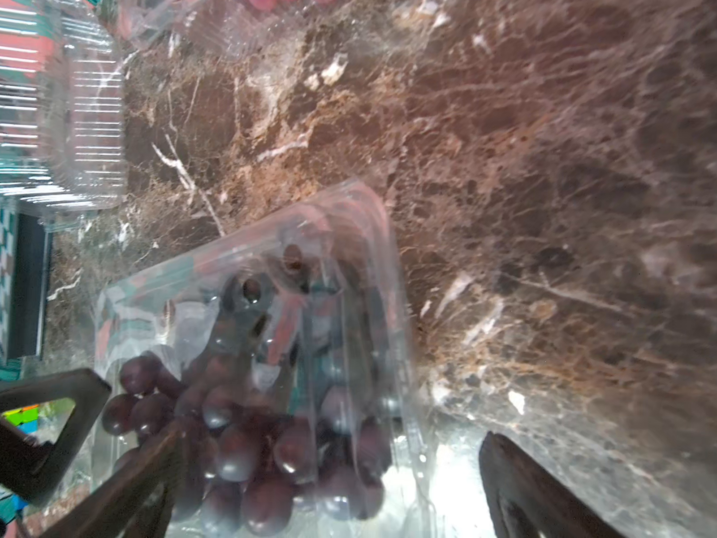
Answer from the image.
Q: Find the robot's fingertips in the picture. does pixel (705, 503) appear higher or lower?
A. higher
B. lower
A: B
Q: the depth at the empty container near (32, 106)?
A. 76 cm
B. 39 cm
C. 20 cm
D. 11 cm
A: C
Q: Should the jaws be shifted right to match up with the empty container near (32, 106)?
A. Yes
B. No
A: B
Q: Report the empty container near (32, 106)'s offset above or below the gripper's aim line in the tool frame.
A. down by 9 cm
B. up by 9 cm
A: B
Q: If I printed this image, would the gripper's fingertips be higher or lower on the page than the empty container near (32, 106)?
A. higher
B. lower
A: B
